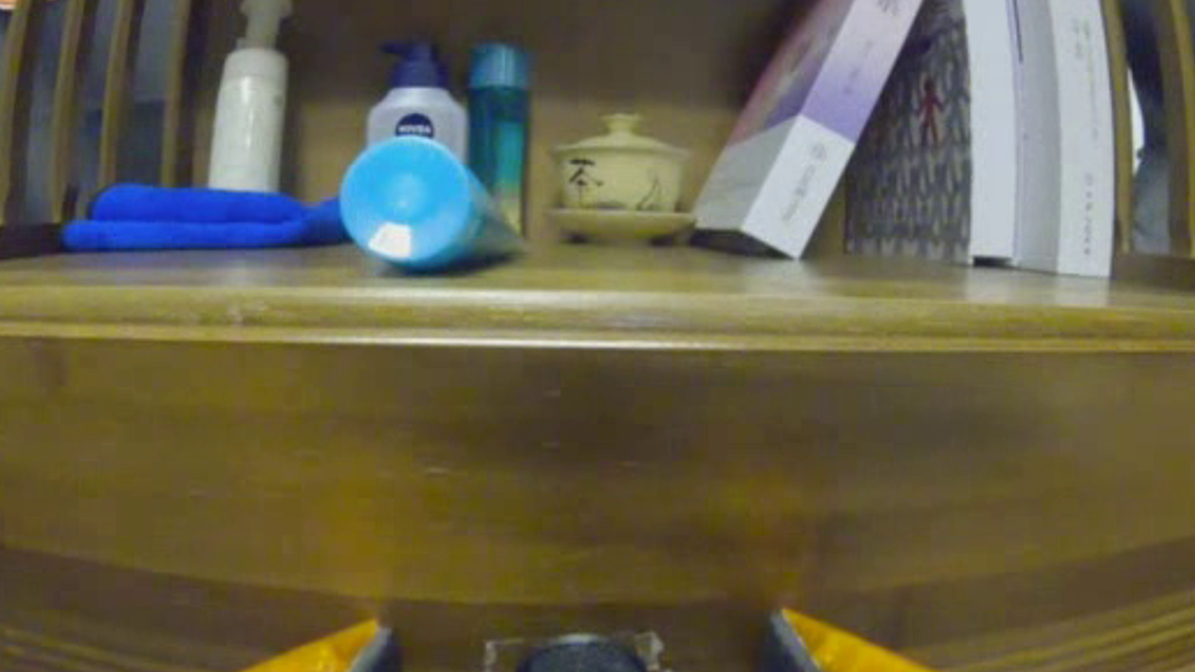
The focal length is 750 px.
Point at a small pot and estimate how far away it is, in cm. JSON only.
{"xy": [617, 165], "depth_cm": 39.1}
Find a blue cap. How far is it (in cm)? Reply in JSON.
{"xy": [494, 61], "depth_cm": 42.8}
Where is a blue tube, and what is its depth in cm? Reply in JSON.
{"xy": [422, 212], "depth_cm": 15.8}
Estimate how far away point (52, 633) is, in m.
0.136
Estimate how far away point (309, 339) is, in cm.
12.4
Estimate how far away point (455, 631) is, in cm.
13.8
